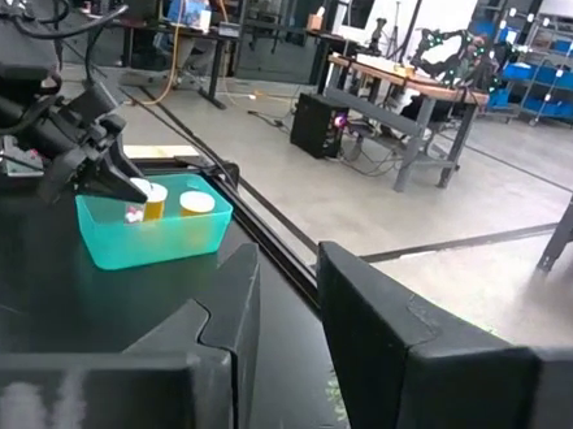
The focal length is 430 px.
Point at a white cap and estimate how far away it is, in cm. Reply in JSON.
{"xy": [196, 200], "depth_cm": 57.0}
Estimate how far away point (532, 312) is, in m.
2.086
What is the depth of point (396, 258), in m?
2.329
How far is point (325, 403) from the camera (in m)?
0.387
